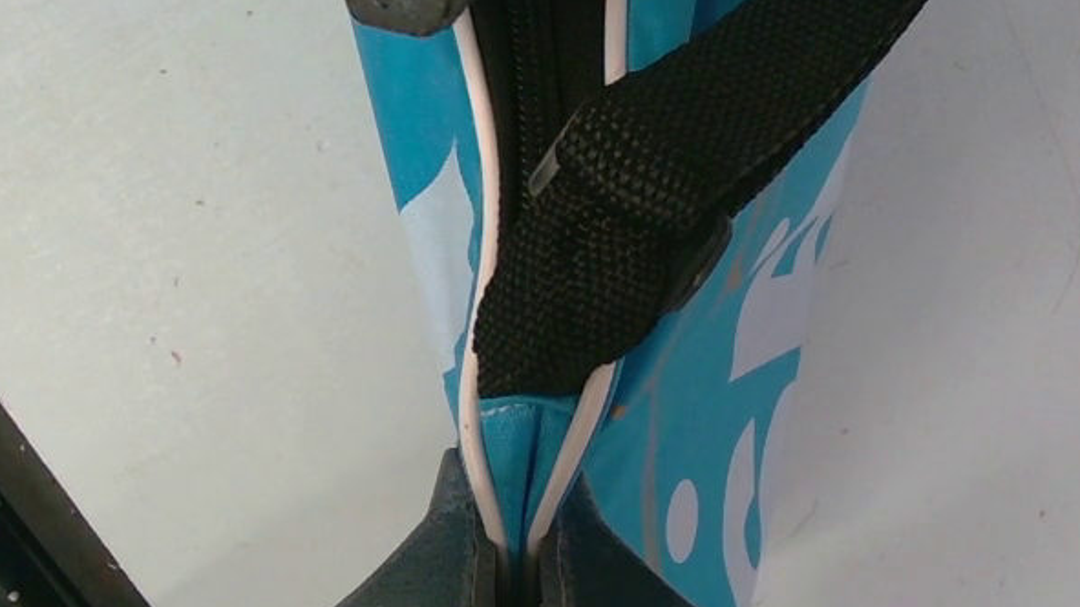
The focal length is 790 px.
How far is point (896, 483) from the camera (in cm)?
33.7
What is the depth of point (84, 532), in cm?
27.3
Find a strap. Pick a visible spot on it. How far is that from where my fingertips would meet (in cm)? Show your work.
Where the fingertips would meet: at (521, 466), depth ≈ 14.9 cm
Strap: at (686, 134), depth ≈ 9.0 cm
Ahead = object depth − fingertip depth = 9.0 − 14.9 = -5.9 cm
Right of the fingertips ≈ 1.9 cm
Down from the fingertips ≈ -4.5 cm
Total distance = √(ahead² + right² + down²) = √((-5.9)² + 1.9² + (-4.5)²) = 7.7 cm
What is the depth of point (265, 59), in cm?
25.4
